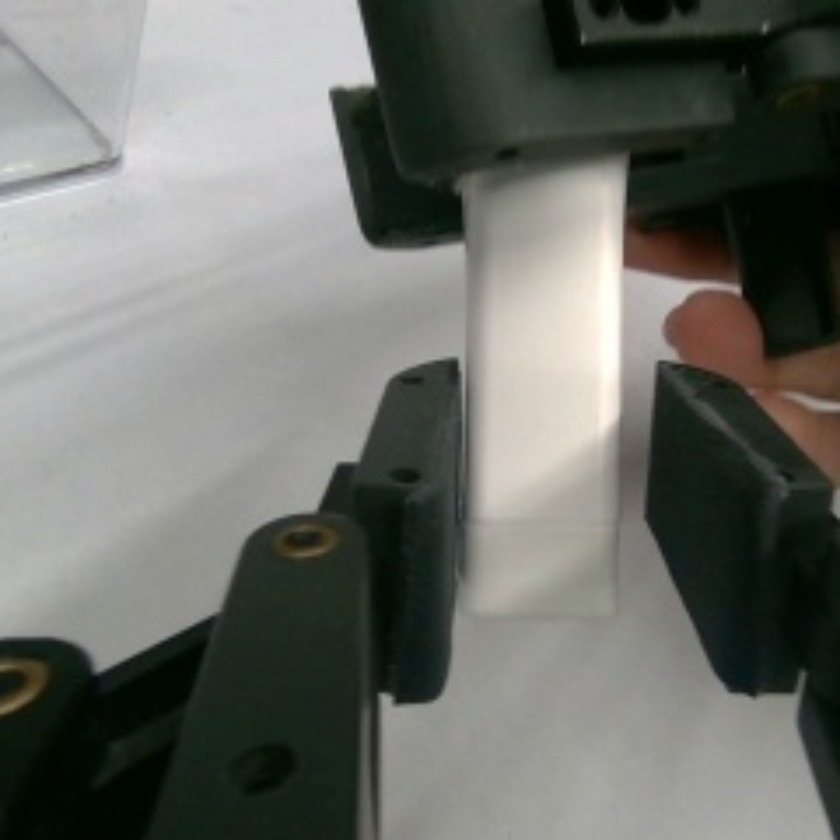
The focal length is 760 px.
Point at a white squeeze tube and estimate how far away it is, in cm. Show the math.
Pixel: (544, 208)
Edges: (467, 385), (617, 385)
Apparent span = 617 - 467 = 150 px
Physical span ~ 1.9 cm
Depth = focal length * physical span / apparent span = 760 * 1.9 / 150 = 9.6 cm
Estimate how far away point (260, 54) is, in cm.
24.5
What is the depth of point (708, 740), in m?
0.174
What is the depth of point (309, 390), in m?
0.176
